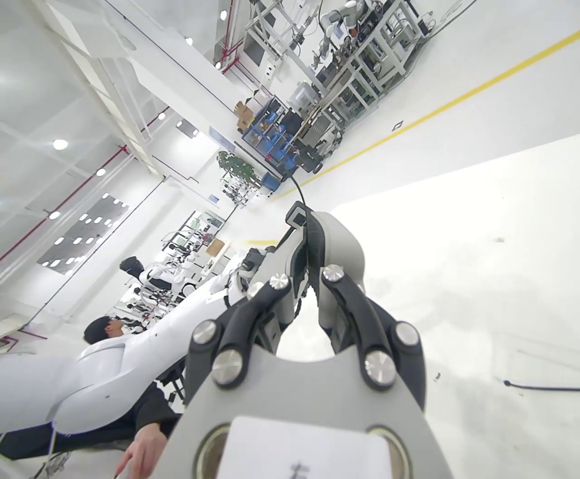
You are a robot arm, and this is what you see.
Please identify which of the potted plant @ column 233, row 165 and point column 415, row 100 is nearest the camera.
point column 415, row 100
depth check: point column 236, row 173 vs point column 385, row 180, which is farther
point column 236, row 173
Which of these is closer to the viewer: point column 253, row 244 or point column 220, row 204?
point column 253, row 244
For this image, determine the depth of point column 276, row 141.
4.79 meters
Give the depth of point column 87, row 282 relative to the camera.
4.93 meters
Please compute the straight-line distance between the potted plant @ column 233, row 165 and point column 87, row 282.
4.54 meters
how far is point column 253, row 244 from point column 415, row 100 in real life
3.52 meters
